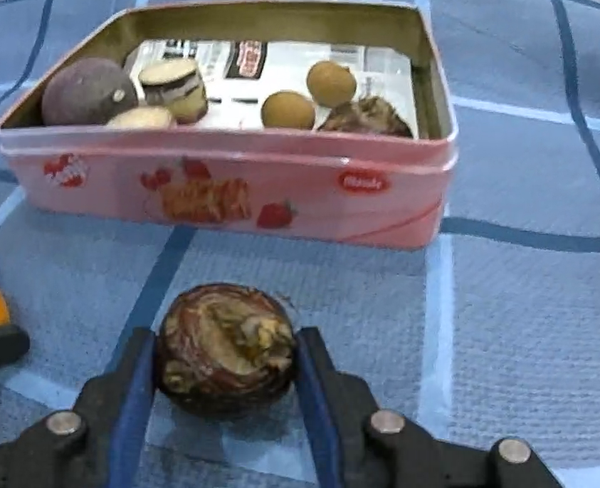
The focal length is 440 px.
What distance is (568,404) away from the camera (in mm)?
125

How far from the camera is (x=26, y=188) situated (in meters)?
0.184

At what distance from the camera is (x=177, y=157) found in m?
0.154

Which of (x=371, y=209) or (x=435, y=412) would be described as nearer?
(x=435, y=412)

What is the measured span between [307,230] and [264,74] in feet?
0.446

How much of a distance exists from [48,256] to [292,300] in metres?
0.111

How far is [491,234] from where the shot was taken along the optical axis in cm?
17.5

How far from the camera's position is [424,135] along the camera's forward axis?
0.693ft

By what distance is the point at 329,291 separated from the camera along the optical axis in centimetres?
15.9

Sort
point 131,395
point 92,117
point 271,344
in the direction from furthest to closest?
1. point 92,117
2. point 271,344
3. point 131,395

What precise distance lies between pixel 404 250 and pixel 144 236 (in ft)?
0.356

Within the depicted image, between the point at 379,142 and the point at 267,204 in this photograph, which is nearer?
the point at 379,142

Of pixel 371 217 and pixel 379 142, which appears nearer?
pixel 379 142

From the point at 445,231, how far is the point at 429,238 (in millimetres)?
12

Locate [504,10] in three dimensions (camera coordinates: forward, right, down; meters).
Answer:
(0.243, 0.147, -0.153)

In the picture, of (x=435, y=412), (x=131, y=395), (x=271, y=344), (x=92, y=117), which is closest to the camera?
(x=131, y=395)

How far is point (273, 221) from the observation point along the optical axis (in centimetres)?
17.1

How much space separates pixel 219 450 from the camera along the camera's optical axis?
0.396ft

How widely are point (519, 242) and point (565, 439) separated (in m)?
0.085

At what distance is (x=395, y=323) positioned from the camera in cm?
14.9

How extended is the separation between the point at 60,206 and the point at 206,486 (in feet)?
0.485

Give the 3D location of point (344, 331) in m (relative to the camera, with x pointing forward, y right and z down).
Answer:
(0.148, 0.016, 0.030)

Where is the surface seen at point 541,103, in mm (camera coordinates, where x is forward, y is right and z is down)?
(239, 158, -86)
